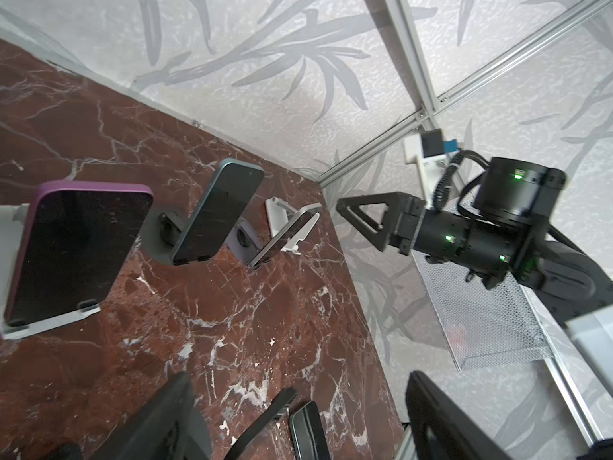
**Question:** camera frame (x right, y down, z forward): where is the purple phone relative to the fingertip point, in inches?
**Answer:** -5.8, -2.4, 3.5

